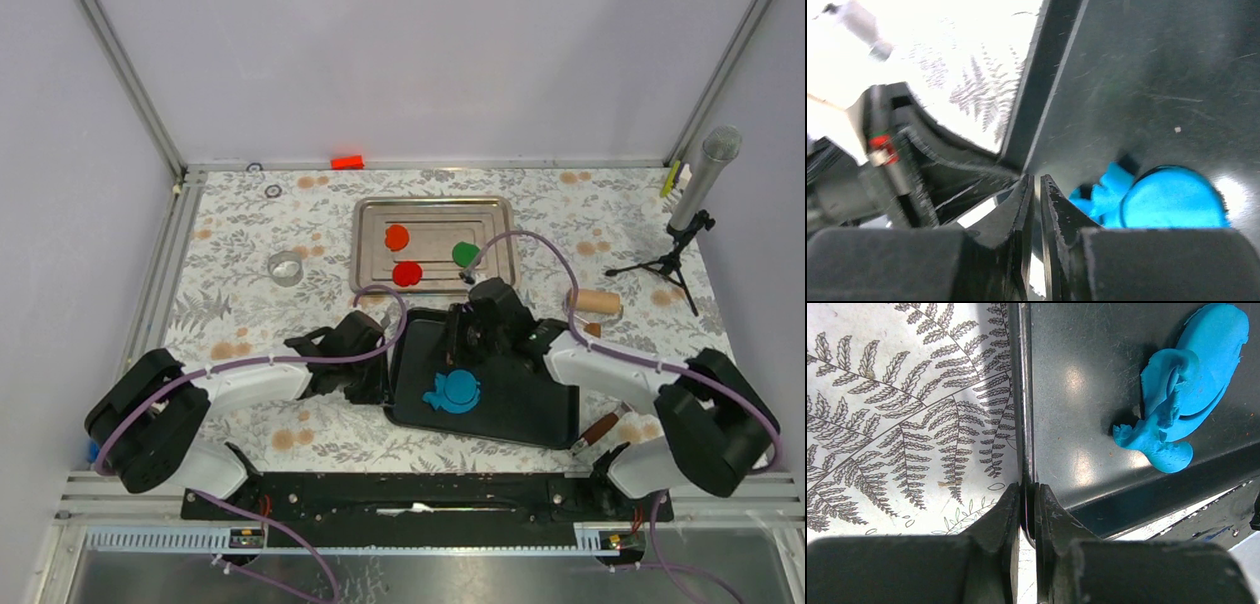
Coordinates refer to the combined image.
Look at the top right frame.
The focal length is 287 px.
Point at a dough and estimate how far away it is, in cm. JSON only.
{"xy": [1168, 203], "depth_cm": 17.8}
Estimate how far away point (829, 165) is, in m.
0.169
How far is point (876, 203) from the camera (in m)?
0.179
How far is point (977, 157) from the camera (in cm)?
22.0
